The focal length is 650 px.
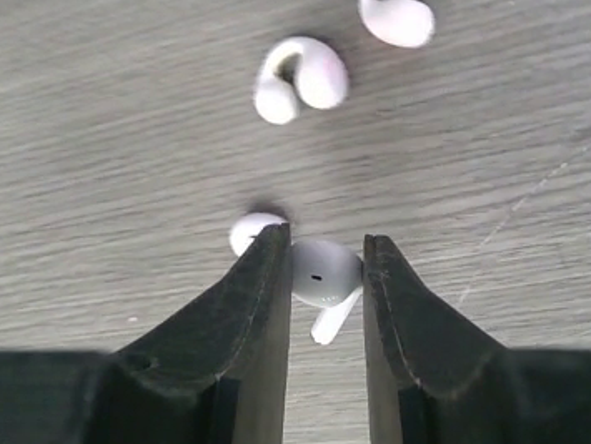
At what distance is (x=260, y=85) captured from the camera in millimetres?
187

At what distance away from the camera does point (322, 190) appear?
0.666 feet

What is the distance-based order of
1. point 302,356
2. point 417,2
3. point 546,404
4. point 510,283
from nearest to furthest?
point 546,404
point 417,2
point 510,283
point 302,356

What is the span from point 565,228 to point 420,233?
43 mm

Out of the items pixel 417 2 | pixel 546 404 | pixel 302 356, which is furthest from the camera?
pixel 302 356

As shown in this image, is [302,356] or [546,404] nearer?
[546,404]

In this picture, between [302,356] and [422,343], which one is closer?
[422,343]

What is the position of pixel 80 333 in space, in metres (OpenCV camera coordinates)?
(-0.081, 0.042, 0.255)

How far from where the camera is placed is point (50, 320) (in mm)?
257

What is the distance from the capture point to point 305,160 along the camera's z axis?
0.659 ft

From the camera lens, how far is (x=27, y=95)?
0.220 m

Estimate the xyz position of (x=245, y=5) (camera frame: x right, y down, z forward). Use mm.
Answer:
(-14, -63, 186)

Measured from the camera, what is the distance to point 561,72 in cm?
16.9

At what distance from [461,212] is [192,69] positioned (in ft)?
0.304

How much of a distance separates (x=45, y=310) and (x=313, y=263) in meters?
0.149

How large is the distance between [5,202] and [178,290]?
7.0 cm

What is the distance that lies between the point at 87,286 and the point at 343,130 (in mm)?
116

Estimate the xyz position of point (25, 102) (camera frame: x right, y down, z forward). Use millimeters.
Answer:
(-90, -40, 221)

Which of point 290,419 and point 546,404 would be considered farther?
point 290,419

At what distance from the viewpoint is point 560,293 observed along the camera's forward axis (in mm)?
195

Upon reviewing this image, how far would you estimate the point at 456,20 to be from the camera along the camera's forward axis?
171mm

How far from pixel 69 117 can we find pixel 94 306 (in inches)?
2.84

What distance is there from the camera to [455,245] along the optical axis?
0.198m
